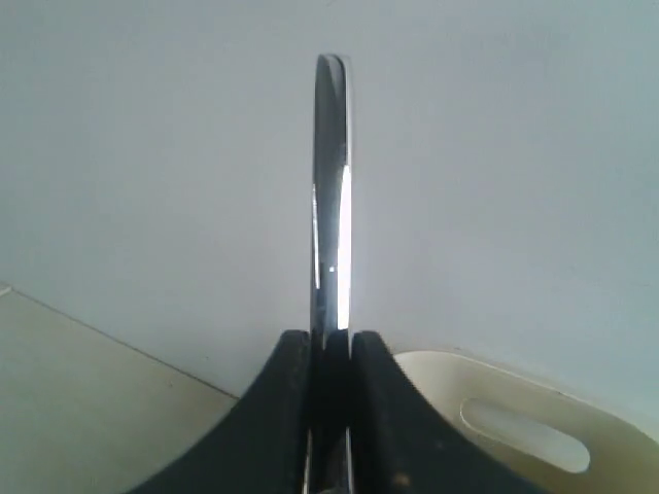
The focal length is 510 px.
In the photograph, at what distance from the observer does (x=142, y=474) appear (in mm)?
415

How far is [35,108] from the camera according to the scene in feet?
1.543

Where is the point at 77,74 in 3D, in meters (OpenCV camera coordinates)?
(-0.205, -0.125, 0.420)

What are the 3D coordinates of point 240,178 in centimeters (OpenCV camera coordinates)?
(-6.4, -3.5, 37.3)

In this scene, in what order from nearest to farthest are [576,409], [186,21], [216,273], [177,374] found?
[576,409] → [186,21] → [216,273] → [177,374]

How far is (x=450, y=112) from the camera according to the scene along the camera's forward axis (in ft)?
0.897

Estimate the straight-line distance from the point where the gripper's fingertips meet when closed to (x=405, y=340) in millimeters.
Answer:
241

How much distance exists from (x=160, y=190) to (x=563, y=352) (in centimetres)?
32.2

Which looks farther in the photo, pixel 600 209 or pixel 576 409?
pixel 576 409

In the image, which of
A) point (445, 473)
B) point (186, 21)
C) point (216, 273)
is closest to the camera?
point (445, 473)

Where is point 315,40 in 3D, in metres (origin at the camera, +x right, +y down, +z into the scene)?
(-0.007, -0.109, 0.298)

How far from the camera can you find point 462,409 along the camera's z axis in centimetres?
33.8

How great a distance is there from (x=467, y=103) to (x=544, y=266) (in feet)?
0.322

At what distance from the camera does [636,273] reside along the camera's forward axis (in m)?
0.257

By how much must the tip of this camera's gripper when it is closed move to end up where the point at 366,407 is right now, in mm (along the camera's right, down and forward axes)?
(5, -2, -31)

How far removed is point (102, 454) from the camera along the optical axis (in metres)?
0.433

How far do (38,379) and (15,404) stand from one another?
0.034 metres

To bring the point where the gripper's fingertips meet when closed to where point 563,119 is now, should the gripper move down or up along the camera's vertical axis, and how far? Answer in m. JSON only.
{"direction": "up", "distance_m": 0.085}

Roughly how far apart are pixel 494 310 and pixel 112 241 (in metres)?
0.360

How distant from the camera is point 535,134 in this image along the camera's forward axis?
10.05 inches

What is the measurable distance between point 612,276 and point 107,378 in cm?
46.3

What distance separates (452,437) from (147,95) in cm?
37.3

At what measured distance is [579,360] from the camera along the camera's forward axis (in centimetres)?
29.1

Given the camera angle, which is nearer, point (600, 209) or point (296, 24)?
point (600, 209)

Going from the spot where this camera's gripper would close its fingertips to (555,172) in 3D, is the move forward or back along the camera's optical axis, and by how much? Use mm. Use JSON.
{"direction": "forward", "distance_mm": 138}

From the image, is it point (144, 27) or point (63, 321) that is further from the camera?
point (63, 321)

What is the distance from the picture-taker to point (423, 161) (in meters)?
0.292
